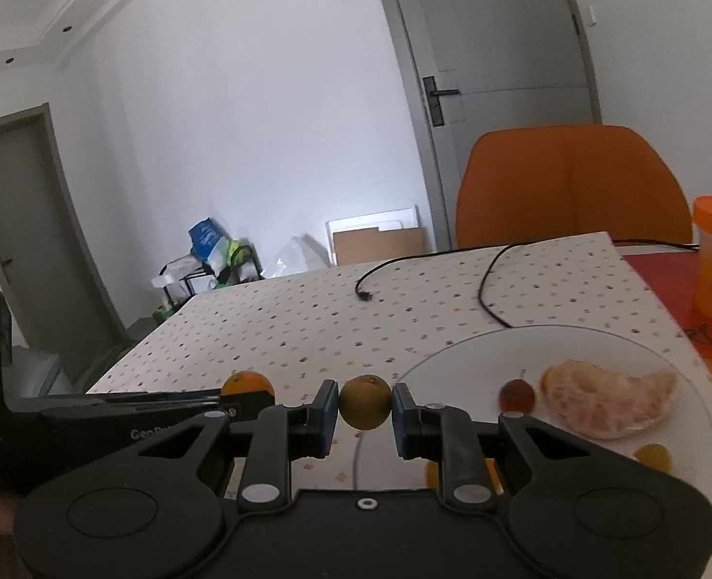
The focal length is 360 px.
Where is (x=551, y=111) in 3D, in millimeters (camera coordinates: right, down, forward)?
(858, -806, 1297)

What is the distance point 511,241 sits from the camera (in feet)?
1.967

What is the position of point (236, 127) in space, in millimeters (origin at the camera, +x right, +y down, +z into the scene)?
(-631, -856, 1704)

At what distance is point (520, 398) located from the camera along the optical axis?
0.211 m

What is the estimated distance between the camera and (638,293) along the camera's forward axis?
11.52 inches

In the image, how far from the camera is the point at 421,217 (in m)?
1.701

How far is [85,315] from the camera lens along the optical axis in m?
2.113

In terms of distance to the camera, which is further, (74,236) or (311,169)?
(74,236)

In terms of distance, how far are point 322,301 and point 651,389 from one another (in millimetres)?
386

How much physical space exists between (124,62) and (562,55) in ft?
8.117

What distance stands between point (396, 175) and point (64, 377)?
187.8 centimetres

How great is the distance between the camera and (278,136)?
1.680m

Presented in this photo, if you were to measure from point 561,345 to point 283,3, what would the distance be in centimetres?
190.7

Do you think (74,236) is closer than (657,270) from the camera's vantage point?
No

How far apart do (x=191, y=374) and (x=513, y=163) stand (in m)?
0.627

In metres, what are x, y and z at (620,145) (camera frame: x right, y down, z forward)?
(0.507, -0.288, 0.520)

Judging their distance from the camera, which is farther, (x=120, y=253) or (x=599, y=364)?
(x=120, y=253)

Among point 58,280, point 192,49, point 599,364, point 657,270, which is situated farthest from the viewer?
point 58,280

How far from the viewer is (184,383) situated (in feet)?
1.204

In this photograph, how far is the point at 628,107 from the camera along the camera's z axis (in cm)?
94.7

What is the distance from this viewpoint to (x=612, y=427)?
160mm

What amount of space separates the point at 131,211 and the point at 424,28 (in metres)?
2.104

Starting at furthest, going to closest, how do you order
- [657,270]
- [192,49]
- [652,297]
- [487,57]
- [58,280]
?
[58,280], [192,49], [487,57], [657,270], [652,297]
